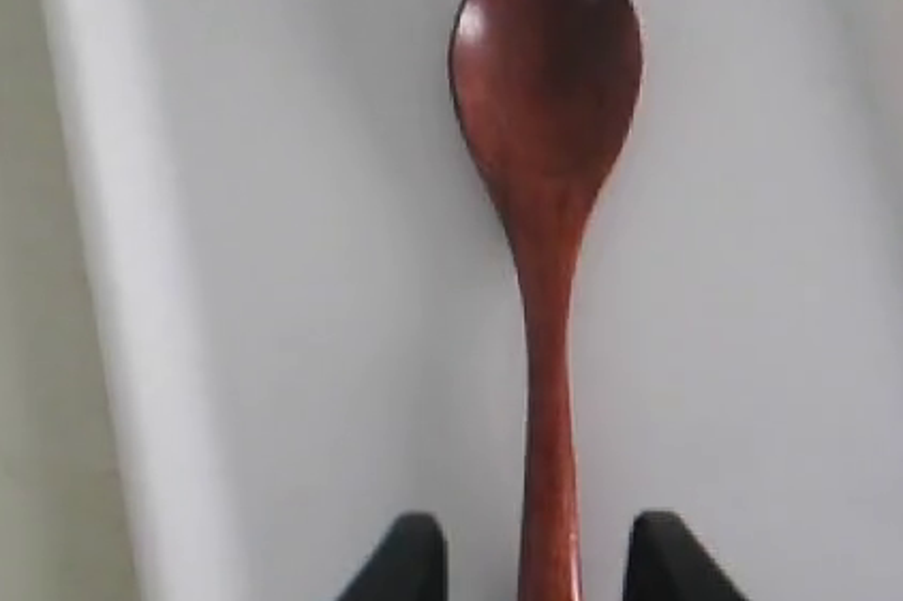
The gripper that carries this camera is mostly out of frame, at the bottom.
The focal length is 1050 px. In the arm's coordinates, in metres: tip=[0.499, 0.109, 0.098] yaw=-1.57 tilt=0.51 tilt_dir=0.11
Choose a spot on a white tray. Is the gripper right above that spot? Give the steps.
White tray: at (820, 353)
Spot straight below the gripper: (557, 536)
Offset right in the image: about 0.056 m
Offset up in the image: about 0.039 m
Image right, in the arm's axes = (cos(yaw), sin(yaw)) = (cos(-1.57), sin(-1.57)) = (0.001, -1.000)
Image up, in the arm's axes = (-sin(yaw), cos(yaw)) = (1.000, 0.001)
Move = offset right * image right + offset up * image up = 0.056 * (0.001, -1.000) + 0.039 * (1.000, 0.001) = (0.039, -0.056) m
New position = tip + move = (0.499, 0.109) + (0.039, -0.056) = (0.538, 0.053) m
Length of the move = sqrt(0.039^2 + (-0.056)^2) = 0.068 m
Lined up (within 0.02 m)? 0.068 >= 0.02, so no
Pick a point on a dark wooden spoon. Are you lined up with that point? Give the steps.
Dark wooden spoon: at (544, 58)
Spot straight below the gripper: (557, 536)
Offset right in the image: about -0.004 m
Offset up in the image: about 0.099 m
Image right, in the arm's axes = (cos(yaw), sin(yaw)) = (cos(-1.57), sin(-1.57)) = (0.001, -1.000)
Image up, in the arm's axes = (-sin(yaw), cos(yaw)) = (1.000, 0.001)
Move = offset right * image right + offset up * image up = -0.004 * (0.001, -1.000) + 0.099 * (1.000, 0.001) = (0.099, 0.004) m
New position = tip + move = (0.499, 0.109) + (0.099, 0.004) = (0.598, 0.113) m
Length of the move = sqrt(0.099^2 + 0.004^2) = 0.099 m
Lined up (within 0.02 m)? 0.099 >= 0.02, so no
